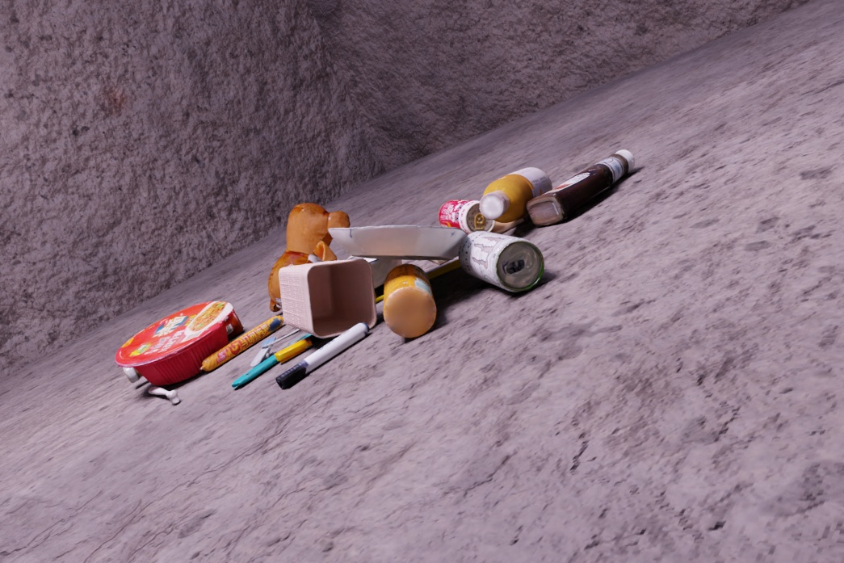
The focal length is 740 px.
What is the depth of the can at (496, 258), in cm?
84.5
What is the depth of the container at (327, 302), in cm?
95.2
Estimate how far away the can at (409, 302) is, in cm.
86.6
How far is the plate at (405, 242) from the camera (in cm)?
95.0
